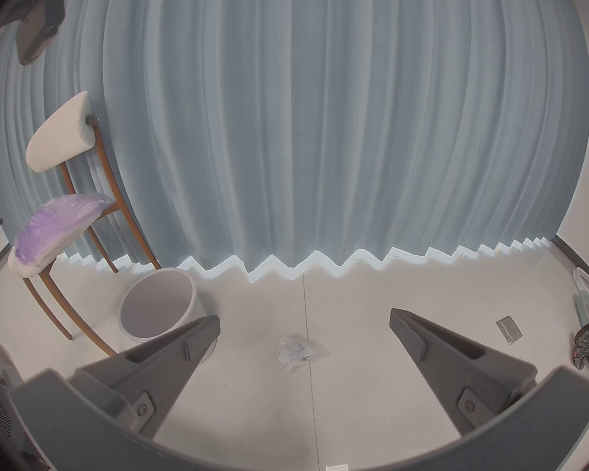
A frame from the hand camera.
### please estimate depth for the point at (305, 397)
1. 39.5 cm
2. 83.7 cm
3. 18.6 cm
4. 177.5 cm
1.

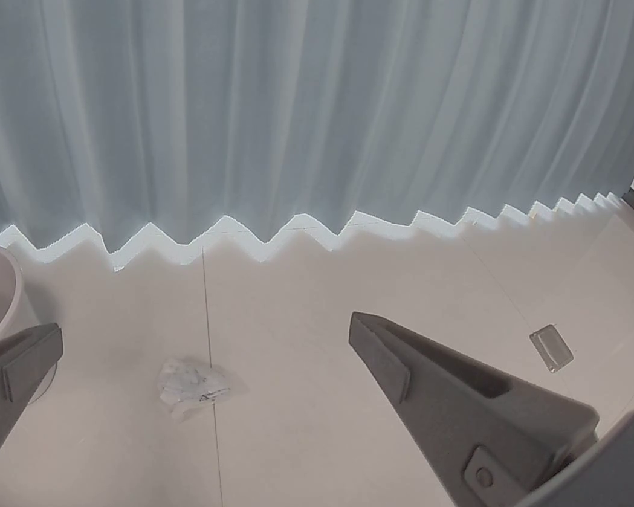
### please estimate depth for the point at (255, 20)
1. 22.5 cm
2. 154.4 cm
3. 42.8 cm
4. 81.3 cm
3.

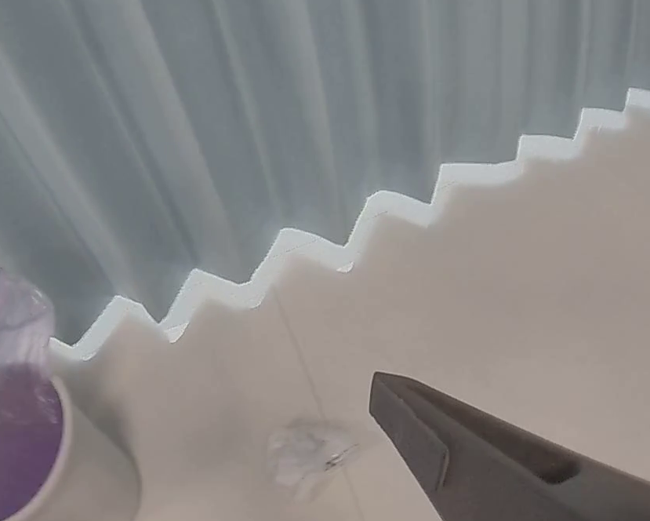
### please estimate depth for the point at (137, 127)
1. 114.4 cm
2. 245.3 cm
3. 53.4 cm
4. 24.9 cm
3.

